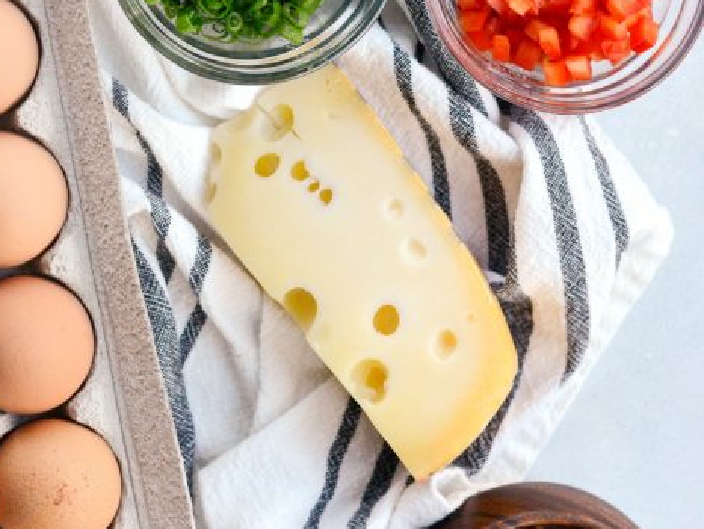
Query: Find the true width of the block of swiss cheese.
Result: The block of swiss cheese is roughly 6.1 cm across.
Query: What is the longest dimension of the block of swiss cheese?
Result: Measured along its longest side, the block of swiss cheese is about 13.5 cm.
